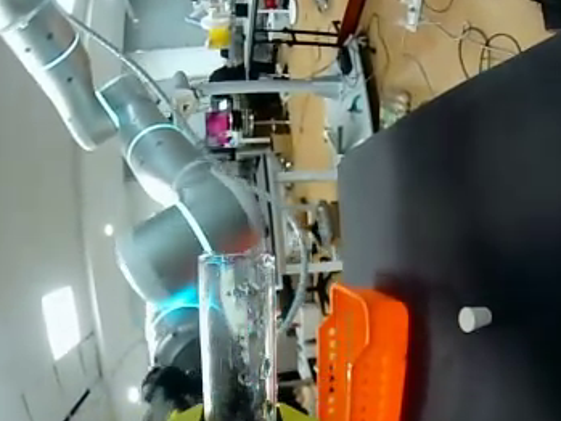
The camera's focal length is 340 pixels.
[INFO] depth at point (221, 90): 2.27 m.
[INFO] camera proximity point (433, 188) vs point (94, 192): Point (433, 188).
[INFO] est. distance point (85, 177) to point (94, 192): 0.30 m.
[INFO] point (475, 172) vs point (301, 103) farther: Point (301, 103).
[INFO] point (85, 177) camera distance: 3.53 m.
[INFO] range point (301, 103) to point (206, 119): 1.99 m.
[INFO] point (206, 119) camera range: 5.27 m.
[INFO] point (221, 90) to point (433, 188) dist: 2.15 m.
